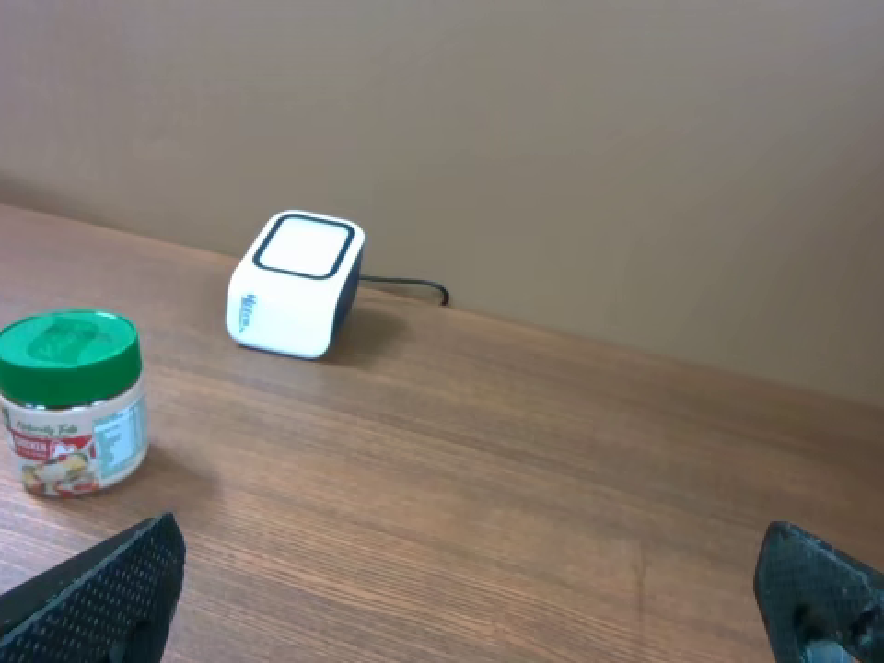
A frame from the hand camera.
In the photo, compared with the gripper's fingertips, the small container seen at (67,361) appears higher.
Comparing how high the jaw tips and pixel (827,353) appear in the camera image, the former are lower.
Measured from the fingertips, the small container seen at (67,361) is 11.2 in away.
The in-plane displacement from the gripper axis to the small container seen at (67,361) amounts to 7.9 in left and 2.6 in down.
